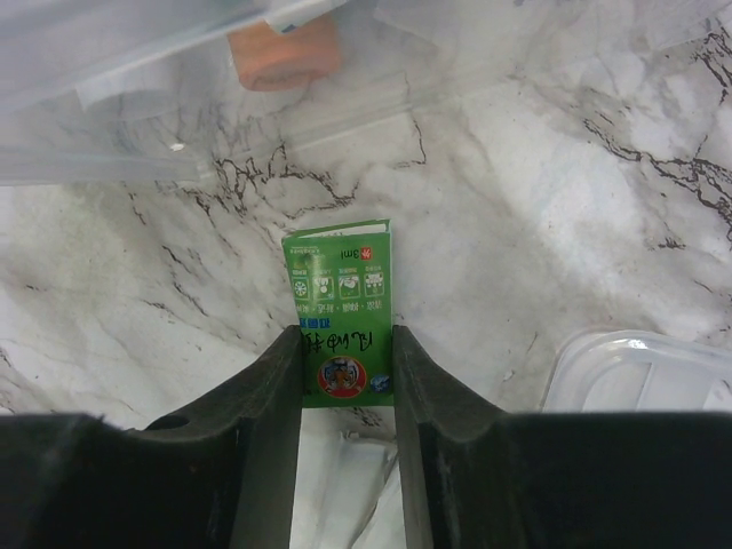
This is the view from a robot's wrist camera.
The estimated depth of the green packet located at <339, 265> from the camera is 0.13 metres.
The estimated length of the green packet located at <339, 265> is 0.06 metres.
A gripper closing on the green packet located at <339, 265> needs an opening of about 0.03 metres.
